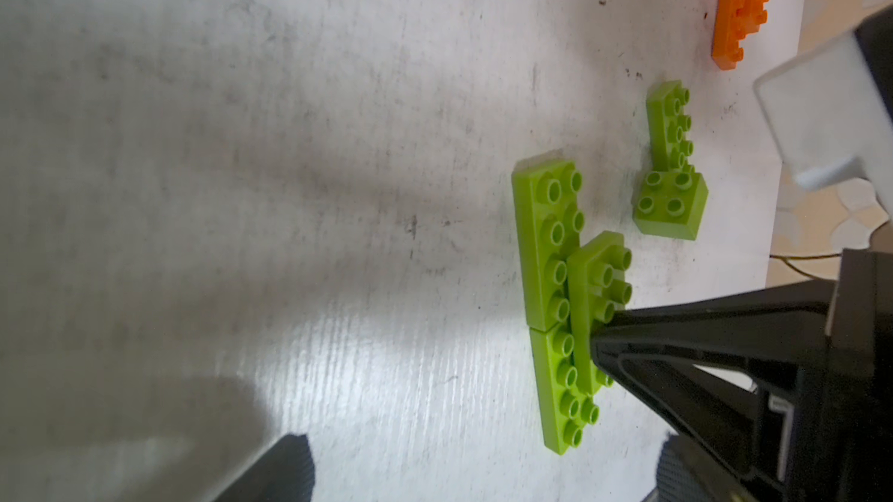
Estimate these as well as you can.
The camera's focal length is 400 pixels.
1. Camera view: the square brick near column 669, row 203 left or right of the gripper?
Right
2. The gripper must shift which way to line up with the top brick near column 597, row 275, left or right?
Right
3. How much further along its pointing direction must the tool tip go to reach the level of the square brick near column 669, row 203?
Approximately 0.143 metres
4. would 0.1 metres of forward travel leave the gripper short of the top brick near column 597, row 275
No
